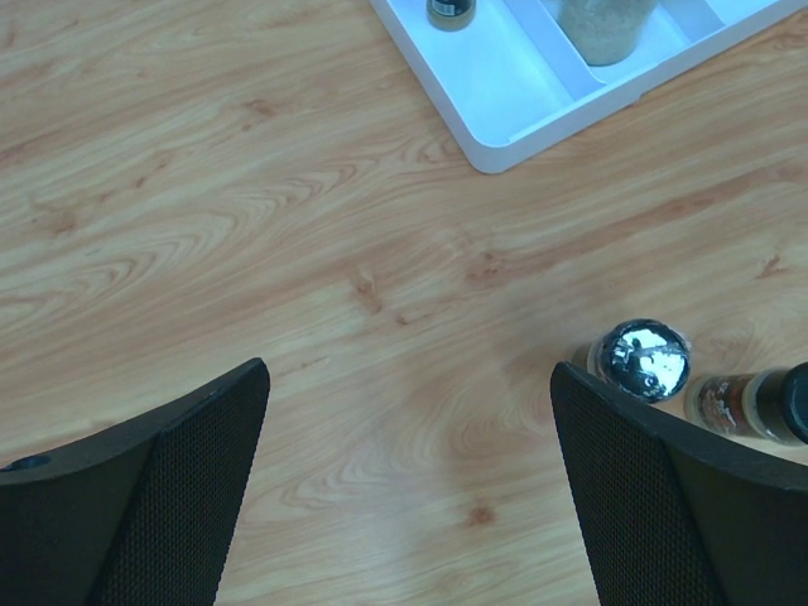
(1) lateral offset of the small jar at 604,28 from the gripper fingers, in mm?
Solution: Right 133 millimeters.
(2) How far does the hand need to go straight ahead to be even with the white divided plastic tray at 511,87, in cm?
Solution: 29.5 centimeters.
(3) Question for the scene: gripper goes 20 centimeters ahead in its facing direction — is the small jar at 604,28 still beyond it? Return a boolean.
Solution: True
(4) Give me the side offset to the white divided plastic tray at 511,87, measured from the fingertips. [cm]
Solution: Right 7.7 centimeters.
